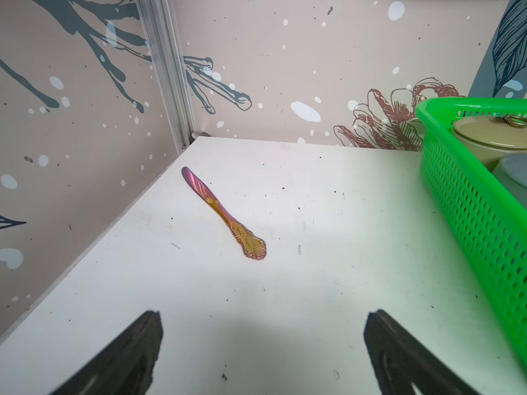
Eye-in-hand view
To remove the part of the green basket at <521, 284> from the shot by discarding one half, left or right, which half goes?
Right
The green basket at <521, 284> should sit in the middle of the final image. Adding canvas is not allowed, only trimming: which side, left or right?
Left
